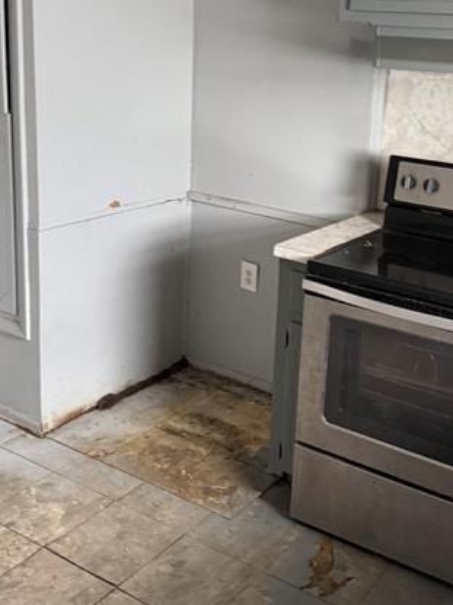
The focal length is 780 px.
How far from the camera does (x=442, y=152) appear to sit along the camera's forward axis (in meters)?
2.66

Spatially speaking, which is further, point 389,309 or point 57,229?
point 57,229

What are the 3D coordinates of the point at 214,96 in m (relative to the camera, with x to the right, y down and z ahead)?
(-0.05, -0.85, 3.21)

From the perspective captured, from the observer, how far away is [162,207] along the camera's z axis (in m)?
3.30

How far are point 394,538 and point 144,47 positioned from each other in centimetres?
197

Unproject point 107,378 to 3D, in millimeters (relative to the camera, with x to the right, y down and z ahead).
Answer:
(-477, 297, 3296)

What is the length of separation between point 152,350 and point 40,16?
1.48 metres

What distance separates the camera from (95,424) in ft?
10.4

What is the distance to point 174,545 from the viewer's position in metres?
2.51

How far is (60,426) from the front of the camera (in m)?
3.14

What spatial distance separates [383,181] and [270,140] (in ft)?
1.68

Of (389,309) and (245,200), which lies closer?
(389,309)

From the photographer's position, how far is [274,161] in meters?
3.09

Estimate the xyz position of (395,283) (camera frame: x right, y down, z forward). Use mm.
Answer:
(467, -52, 2143)

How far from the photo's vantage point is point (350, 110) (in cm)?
281

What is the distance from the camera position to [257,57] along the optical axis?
119 inches

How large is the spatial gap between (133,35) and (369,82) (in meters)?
0.92

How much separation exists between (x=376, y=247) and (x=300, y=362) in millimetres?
442

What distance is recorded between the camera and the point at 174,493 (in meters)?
2.76

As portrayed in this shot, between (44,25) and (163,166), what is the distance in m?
0.81

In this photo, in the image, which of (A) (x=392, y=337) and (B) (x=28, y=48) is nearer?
(A) (x=392, y=337)

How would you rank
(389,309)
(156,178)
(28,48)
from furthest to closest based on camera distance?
(156,178) → (28,48) → (389,309)

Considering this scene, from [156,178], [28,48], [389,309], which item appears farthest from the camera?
[156,178]
